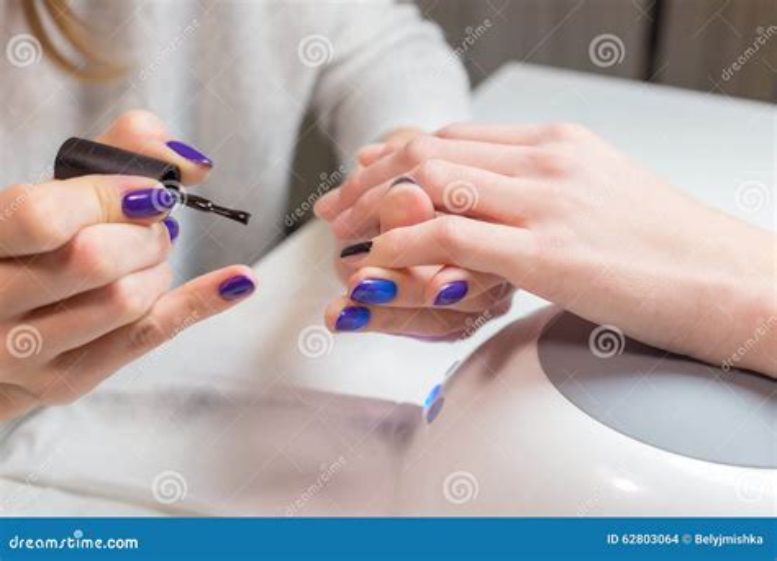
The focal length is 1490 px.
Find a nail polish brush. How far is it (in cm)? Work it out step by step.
Location: (131, 166)
Edge pixels: (59, 148), (249, 214)
Size in pixels = √((249 − 59)² + (214 − 148)²) = 201 px
Real size ≈ 5.6 cm
Distance from the camera = focal length × real size ÷ size in pixels = 1490 × 5.6 ÷ 201 = 41.5 cm
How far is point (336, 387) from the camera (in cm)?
45.9
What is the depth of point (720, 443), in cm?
37.8
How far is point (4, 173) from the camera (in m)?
0.550
